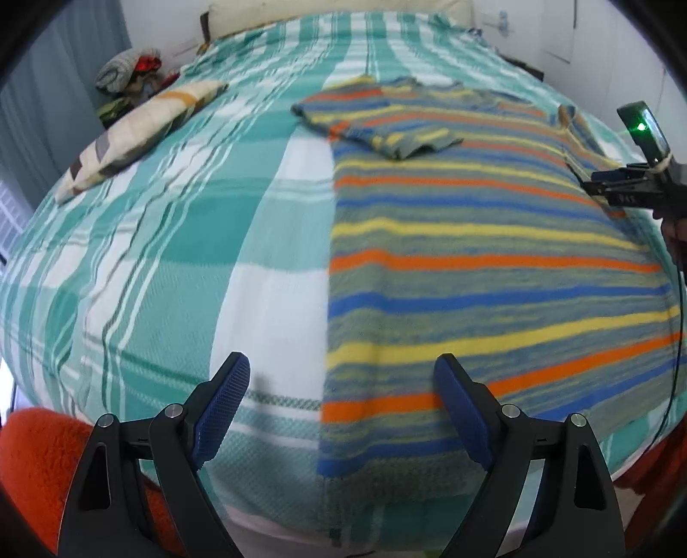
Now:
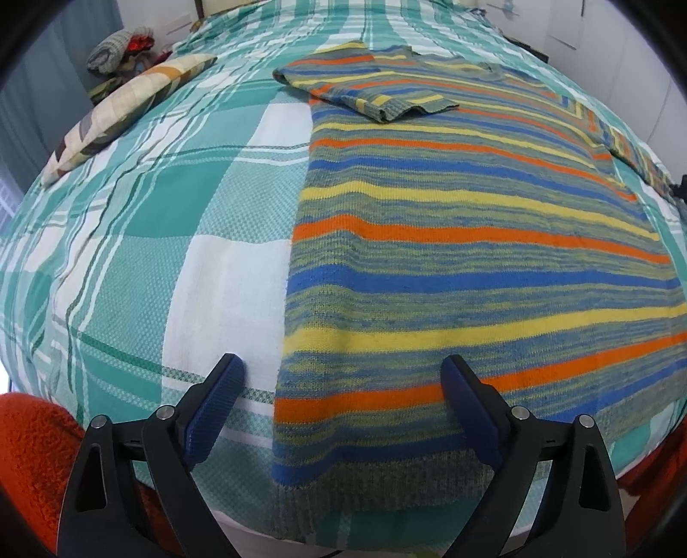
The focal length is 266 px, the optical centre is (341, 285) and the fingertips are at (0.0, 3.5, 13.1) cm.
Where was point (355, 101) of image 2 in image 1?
[371, 140]
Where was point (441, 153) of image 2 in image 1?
[449, 188]
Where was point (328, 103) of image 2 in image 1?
[345, 139]
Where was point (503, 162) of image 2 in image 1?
[503, 194]
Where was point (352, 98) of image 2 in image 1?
[368, 136]
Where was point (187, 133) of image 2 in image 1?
[213, 164]
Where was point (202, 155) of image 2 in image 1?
[231, 187]
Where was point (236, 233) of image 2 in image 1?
[276, 263]
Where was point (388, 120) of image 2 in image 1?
[402, 157]
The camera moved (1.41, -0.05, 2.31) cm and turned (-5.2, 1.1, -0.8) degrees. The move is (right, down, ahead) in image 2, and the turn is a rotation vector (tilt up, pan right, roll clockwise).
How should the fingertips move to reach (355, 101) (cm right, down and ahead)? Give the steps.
In image 1: (371, 140)
Lens distortion: too large to triangulate
Depth by eye ≈ 18.6 cm
Right of the camera ≈ 1.2 cm
Down from the camera ≈ -15.5 cm
Offset = (right, down, depth) - fingertips = (1.2, -15.5, 18.6) - (0.0, 3.5, 13.1) = (1.2, -19.0, 5.5) cm
Between the fingers? no
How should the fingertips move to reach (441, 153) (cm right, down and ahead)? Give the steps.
In image 1: (449, 188)
Lens distortion: too large to triangulate
Depth by eye ≈ 15.6 cm
Right of the camera ≈ 6.8 cm
Down from the camera ≈ -9.0 cm
Offset = (right, down, depth) - fingertips = (6.8, -9.0, 15.6) - (0.0, 3.5, 13.1) = (6.8, -12.5, 2.5) cm
Between the fingers? no
